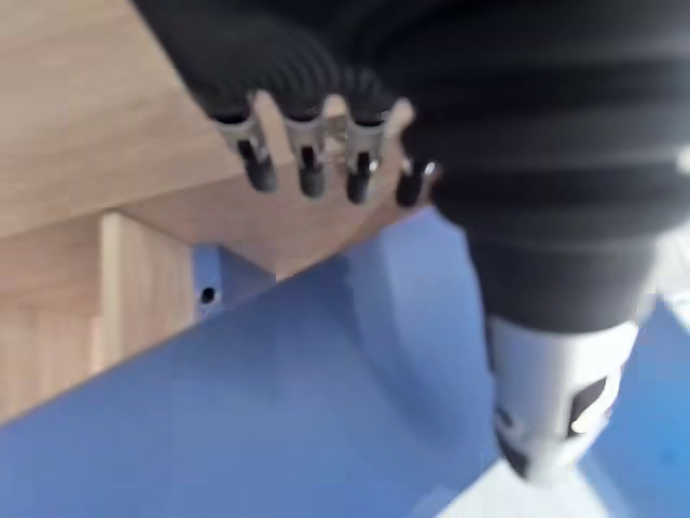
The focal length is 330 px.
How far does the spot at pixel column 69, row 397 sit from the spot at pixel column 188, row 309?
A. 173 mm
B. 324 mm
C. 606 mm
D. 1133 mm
B
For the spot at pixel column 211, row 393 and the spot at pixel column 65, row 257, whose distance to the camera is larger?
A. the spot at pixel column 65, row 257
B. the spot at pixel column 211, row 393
A
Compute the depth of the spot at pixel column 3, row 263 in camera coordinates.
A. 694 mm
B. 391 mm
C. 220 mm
B
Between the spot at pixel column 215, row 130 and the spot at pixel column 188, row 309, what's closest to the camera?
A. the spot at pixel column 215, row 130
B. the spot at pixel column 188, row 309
A
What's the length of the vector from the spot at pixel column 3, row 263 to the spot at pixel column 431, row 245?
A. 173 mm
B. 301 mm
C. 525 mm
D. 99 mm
C
